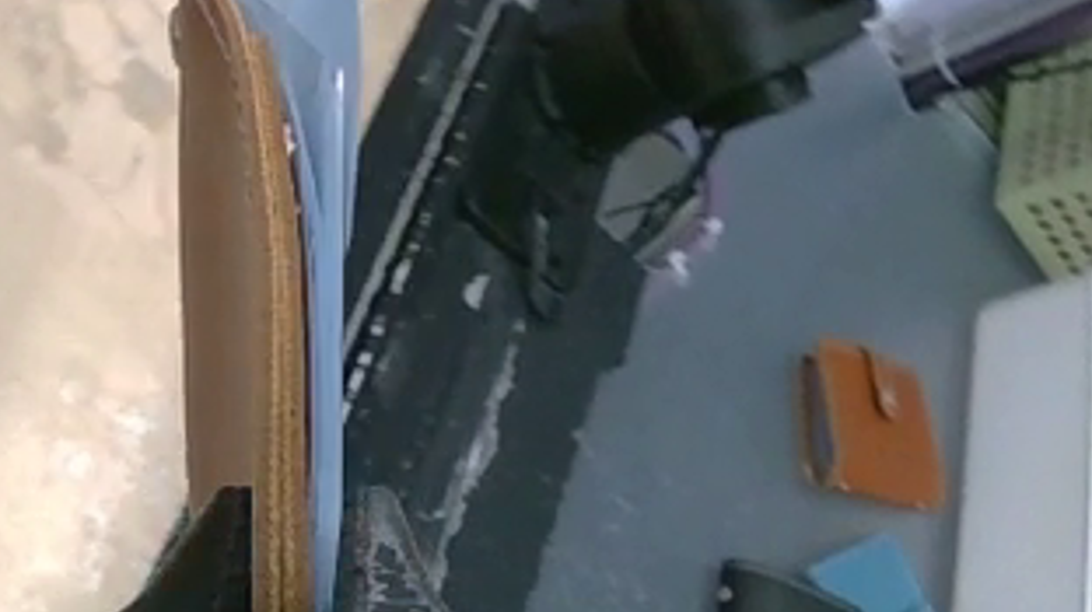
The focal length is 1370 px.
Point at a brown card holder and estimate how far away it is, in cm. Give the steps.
Location: (866, 414)
Endpoints: (871, 351), (871, 498)
Span in the image = 498 - 351 = 147 px
Real span ≈ 8.0 cm
Depth = focal length * real span / span in the image = 1370 * 8.0 / 147 = 74.6 cm
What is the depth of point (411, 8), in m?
0.609
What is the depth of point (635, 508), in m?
0.600
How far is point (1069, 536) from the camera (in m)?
0.711
